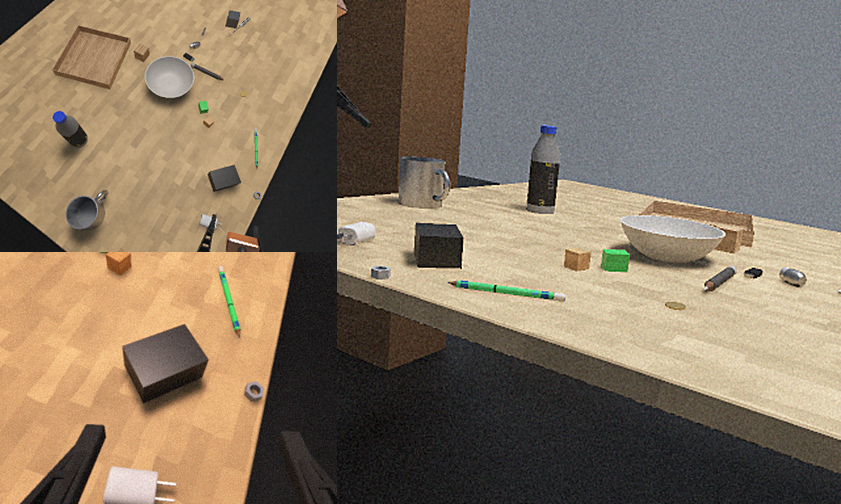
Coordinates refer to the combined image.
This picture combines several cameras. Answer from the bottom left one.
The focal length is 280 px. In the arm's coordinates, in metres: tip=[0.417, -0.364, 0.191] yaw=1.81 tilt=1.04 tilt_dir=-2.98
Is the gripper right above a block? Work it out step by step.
Block: at (164, 362)
Going straight down, the gripper lands at: (167, 487)
Offset right in the image ~ -0.016 m
Offset up in the image ~ 0.109 m
Image right, in the arm's axes = (cos(yaw), sin(yaw)) = (cos(1.81), sin(1.81)) = (-0.237, 0.972)
Image up, in the arm's axes = (-sin(yaw), cos(yaw)) = (-0.972, -0.237)
Move = offset right * image right + offset up * image up = -0.016 * (-0.237, 0.972) + 0.109 * (-0.972, -0.237) = (-0.102, -0.041) m
Target = tip + move = (0.417, -0.364) + (-0.102, -0.041) = (0.315, -0.405) m
Length of the move = sqrt((-0.102)**2 + (-0.041)**2) = 0.110 m
Lined up (within 0.02 m)? 0.110 >= 0.02, so no
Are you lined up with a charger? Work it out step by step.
Charger: at (132, 488)
Going straight down, the gripper lands at: (167, 487)
Offset right in the image ~ -0.030 m
Offset up in the image ~ -0.006 m
Image right, in the arm's axes = (cos(yaw), sin(yaw)) = (cos(1.81), sin(1.81)) = (-0.237, 0.972)
Image up, in the arm's axes = (-sin(yaw), cos(yaw)) = (-0.972, -0.237)
Move = offset right * image right + offset up * image up = -0.030 * (-0.237, 0.972) + (-0.006) * (-0.972, -0.237) = (0.013, -0.028) m
Target = tip + move = (0.417, -0.364) + (0.013, -0.028) = (0.430, -0.392) m
Length of the move = sqrt(0.013**2 + (-0.028)**2) = 0.031 m
Lined up (within 0.02 m)? 0.031 >= 0.02, so no
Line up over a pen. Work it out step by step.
Pen: at (229, 301)
Going straight down, the gripper lands at: (167, 487)
Offset right in the image ~ 0.066 m
Offset up in the image ~ 0.238 m
Image right, in the arm's axes = (cos(yaw), sin(yaw)) = (cos(1.81), sin(1.81)) = (-0.237, 0.972)
Image up, in the arm's axes = (-sin(yaw), cos(yaw)) = (-0.972, -0.237)
Move = offset right * image right + offset up * image up = 0.066 * (-0.237, 0.972) + 0.238 * (-0.972, -0.237) = (-0.247, 0.008) m
Target = tip + move = (0.417, -0.364) + (-0.247, 0.008) = (0.170, -0.356) m
Length of the move = sqrt((-0.247)**2 + 0.008**2) = 0.247 m
Lined up before moving (within 0.02 m)? 0.247 >= 0.02, so no
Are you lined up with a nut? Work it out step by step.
Nut: at (255, 387)
Going straight down, the gripper lands at: (167, 487)
Offset right in the image ~ 0.092 m
Offset up in the image ~ 0.109 m
Image right, in the arm's axes = (cos(yaw), sin(yaw)) = (cos(1.81), sin(1.81)) = (-0.237, 0.972)
Image up, in the arm's axes = (-sin(yaw), cos(yaw)) = (-0.972, -0.237)
Move = offset right * image right + offset up * image up = 0.092 * (-0.237, 0.972) + 0.109 * (-0.972, -0.237) = (-0.128, 0.064) m
Target = tip + move = (0.417, -0.364) + (-0.128, 0.064) = (0.289, -0.300) m
Length of the move = sqrt((-0.128)**2 + 0.064**2) = 0.143 m
Lined up (within 0.02 m)? 0.143 >= 0.02, so no
